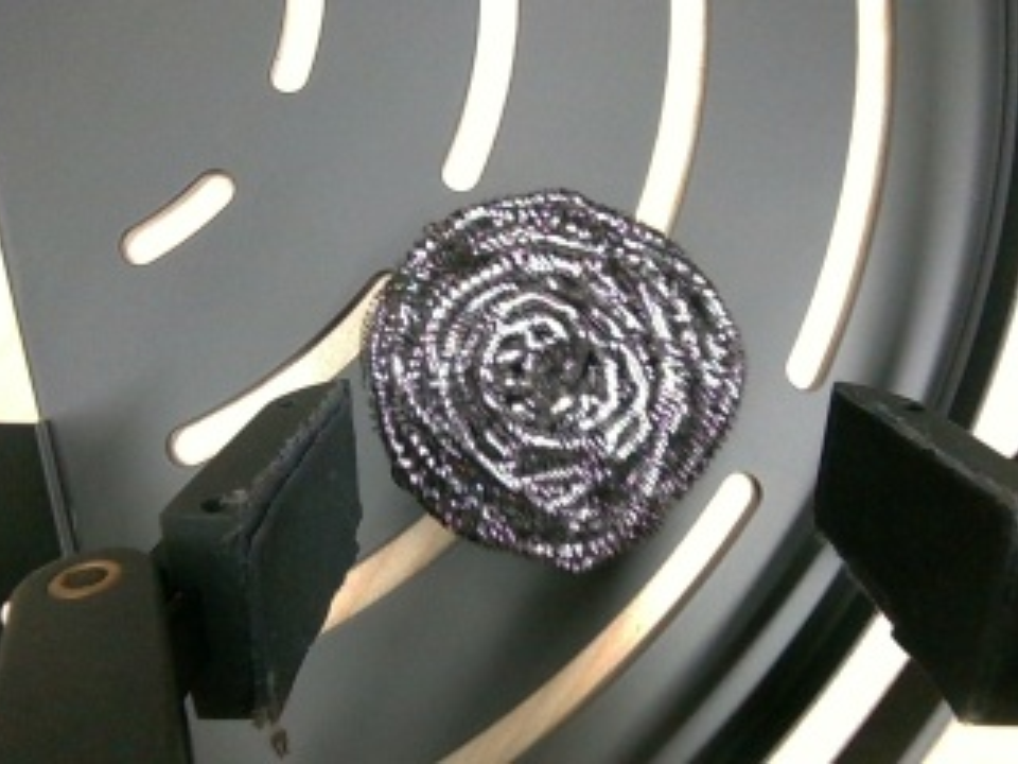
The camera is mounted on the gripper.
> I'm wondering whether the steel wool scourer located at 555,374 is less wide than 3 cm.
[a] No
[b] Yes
a
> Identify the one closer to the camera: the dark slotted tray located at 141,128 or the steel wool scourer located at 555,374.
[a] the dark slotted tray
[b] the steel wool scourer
b
